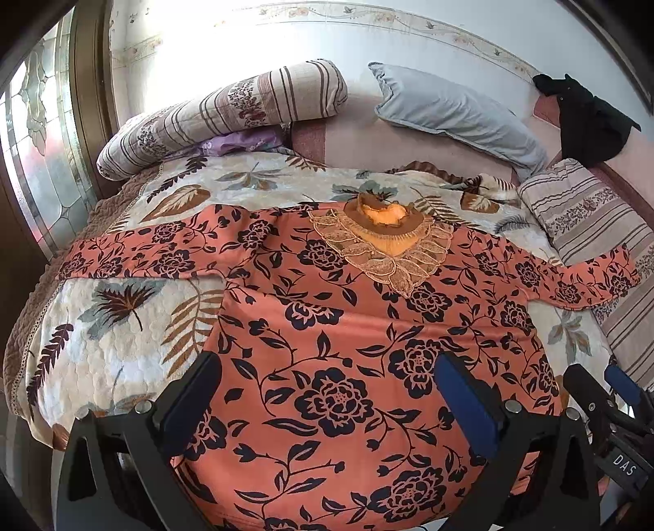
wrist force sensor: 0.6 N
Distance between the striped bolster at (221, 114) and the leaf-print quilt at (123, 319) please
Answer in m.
Approx. 0.482 meters.
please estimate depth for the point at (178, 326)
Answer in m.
Approx. 0.273 meters.
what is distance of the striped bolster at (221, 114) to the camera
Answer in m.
Approx. 0.454 meters.
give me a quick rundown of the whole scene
An orange top with a dark floral print and a lacy beige collar is spread out on a leaf-patterned bed cover. Striped and plain pillows sit around the back and right side, with a black cloth at the upper right and a decorative glass panel at the left. Black gripper parts with blue pads show along the bottom.
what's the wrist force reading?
The wrist force sensor reads 0.6 N.
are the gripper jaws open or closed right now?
The jaws are open.
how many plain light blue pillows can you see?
just one
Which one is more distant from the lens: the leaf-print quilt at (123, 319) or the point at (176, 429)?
The leaf-print quilt at (123, 319).
